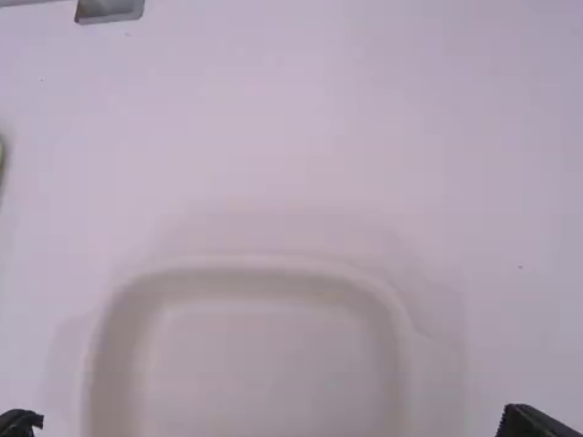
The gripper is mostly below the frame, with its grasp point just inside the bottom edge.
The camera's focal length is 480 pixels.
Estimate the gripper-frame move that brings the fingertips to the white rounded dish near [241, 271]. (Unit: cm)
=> left by 1.7 cm / down by 6.4 cm / forward by 19.2 cm
